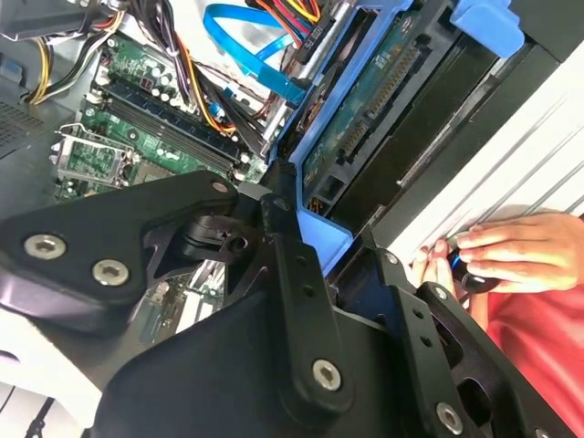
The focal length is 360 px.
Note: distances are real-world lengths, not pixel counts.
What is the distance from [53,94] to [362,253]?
1.116 feet

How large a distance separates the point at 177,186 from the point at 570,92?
417 millimetres

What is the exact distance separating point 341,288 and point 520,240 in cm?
35.3

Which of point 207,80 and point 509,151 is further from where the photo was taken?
point 509,151

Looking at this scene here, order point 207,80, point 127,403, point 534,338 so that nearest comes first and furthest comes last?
point 127,403 < point 207,80 < point 534,338

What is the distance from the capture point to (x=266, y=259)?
8.9cm

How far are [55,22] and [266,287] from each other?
243 mm

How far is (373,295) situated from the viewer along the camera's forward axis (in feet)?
0.358

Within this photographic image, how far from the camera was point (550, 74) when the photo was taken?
179 mm

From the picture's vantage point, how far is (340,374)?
0.063m

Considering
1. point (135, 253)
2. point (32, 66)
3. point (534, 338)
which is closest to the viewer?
point (135, 253)

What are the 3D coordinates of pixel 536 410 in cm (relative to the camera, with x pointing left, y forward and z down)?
(-5.7, 8.3, 4.5)

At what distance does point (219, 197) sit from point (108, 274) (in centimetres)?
4.3

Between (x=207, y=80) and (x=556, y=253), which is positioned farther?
(x=556, y=253)

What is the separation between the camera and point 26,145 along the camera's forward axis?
0.293 m

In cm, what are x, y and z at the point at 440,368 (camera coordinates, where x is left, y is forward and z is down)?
(-3.2, 7.6, 3.2)

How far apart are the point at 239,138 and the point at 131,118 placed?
0.102 meters

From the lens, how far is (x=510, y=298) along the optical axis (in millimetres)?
628

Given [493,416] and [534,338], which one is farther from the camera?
[534,338]

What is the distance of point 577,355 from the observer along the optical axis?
557 millimetres

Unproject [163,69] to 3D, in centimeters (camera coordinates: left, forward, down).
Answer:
(11.4, 32.4, -13.3)

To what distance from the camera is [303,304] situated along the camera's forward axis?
0.075 meters

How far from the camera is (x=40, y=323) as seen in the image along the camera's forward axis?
0.199 feet
